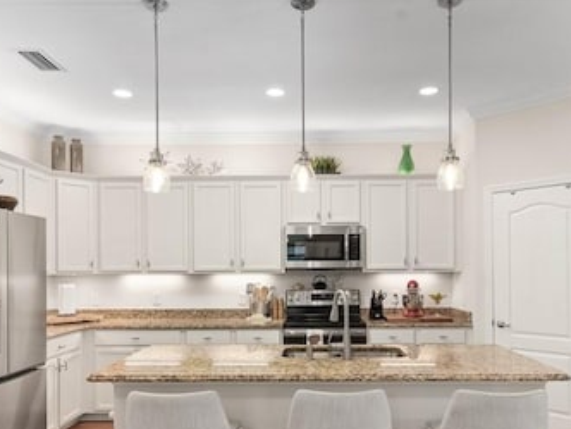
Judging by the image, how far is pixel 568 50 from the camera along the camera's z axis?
3552mm

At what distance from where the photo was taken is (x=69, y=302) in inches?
202

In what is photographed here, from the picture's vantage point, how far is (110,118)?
5.17m

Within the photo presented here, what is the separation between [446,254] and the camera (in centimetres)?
508

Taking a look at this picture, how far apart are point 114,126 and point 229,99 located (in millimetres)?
1553

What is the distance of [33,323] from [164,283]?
1932 mm

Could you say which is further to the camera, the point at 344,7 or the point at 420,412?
the point at 344,7

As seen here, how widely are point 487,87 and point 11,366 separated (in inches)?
159

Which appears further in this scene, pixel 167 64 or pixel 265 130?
pixel 265 130

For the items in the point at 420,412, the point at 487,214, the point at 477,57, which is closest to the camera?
the point at 420,412

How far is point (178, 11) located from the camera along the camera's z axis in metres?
3.09

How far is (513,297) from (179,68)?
3243 millimetres

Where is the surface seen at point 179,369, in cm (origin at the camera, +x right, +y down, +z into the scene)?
(-53, 78, 252)

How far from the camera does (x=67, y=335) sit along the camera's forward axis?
4441 millimetres

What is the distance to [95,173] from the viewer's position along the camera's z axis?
5.65 m

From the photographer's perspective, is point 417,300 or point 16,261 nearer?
point 16,261

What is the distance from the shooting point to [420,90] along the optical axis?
4.33 metres

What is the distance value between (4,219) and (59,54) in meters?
1.20

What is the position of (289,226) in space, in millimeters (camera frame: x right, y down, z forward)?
(50, 134, 5105)

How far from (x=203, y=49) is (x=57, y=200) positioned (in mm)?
2483

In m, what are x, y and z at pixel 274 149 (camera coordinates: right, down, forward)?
(-0.11, -0.68, 5.62)

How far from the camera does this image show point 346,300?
2714 mm

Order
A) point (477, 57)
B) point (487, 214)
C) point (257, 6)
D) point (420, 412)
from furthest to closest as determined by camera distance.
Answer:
point (487, 214) → point (477, 57) → point (257, 6) → point (420, 412)
